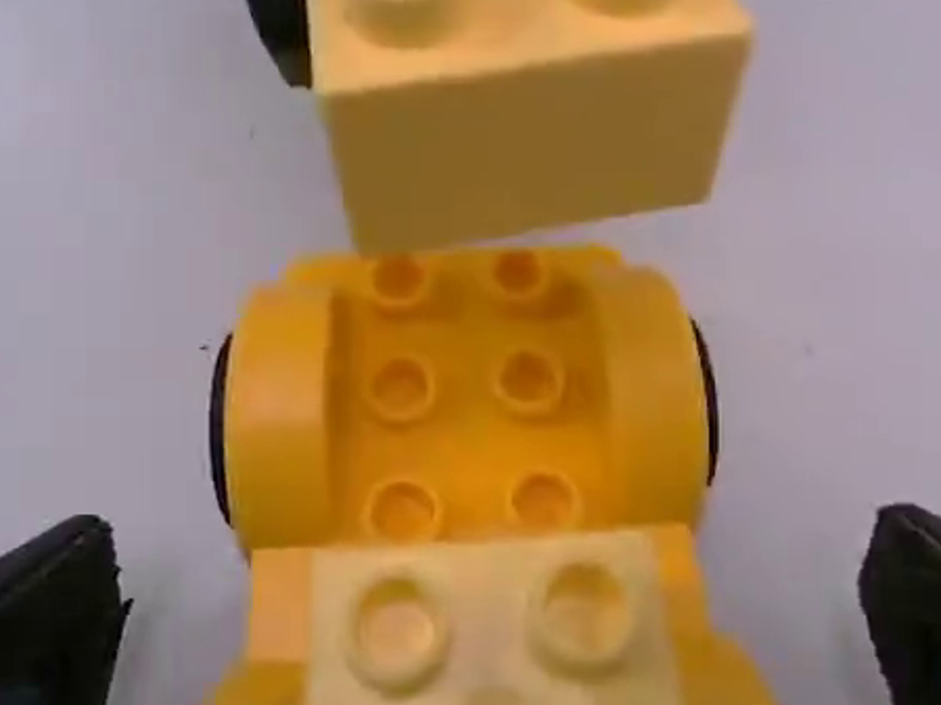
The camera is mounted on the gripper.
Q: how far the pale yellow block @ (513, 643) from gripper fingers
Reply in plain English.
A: About 25 millimeters straight-line.
